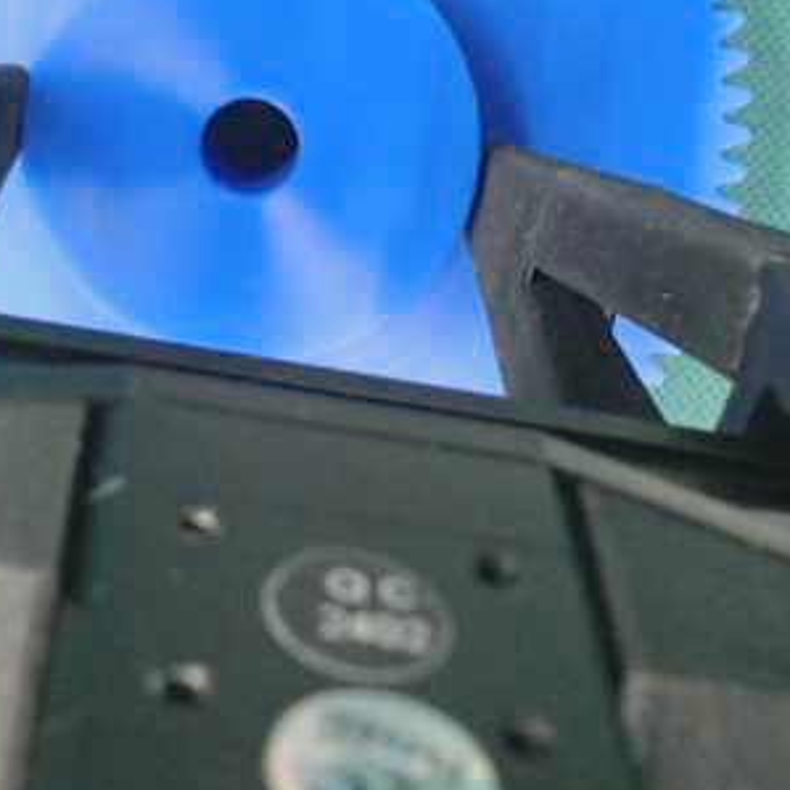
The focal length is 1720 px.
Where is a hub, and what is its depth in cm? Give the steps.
Location: (249, 141)
Edge pixels: (202, 145), (299, 145)
Size in pixels = 299 - 202 = 97 px
True size ≈ 1.1 cm
Distance from the camera = focal length × true size / size in pixels = 1720 × 1.1 / 97 = 19.5 cm
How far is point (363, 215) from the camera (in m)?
0.19
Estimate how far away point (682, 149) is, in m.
0.19
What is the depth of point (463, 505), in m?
0.10
